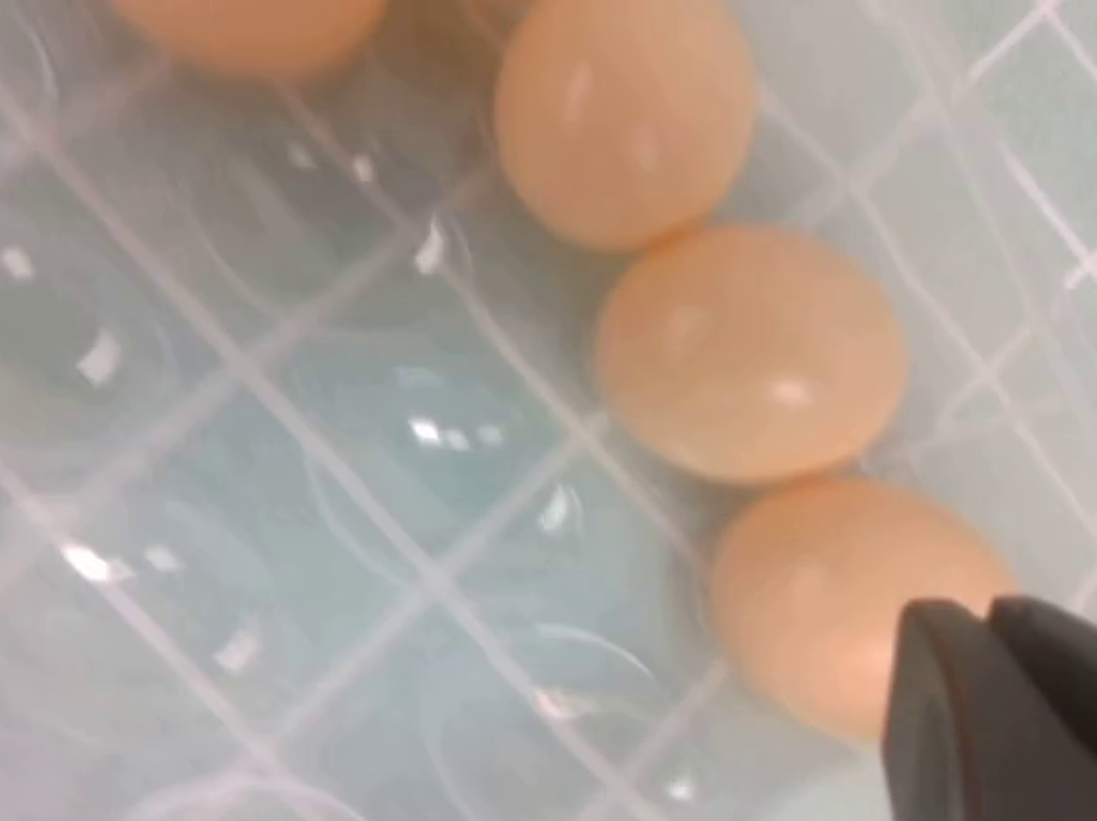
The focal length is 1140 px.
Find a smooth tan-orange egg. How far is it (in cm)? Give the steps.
Location: (624, 95)
Edge pixels: (495, 124), (752, 124)
Size in pixels = 752 - 495 = 257 px
True size ≈ 4.3 cm
Distance from the camera = focal length · true size / size in pixels = 1140 · 4.3 / 257 = 19.1 cm
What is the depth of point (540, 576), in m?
0.207
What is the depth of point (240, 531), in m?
0.193
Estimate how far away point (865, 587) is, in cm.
18.9
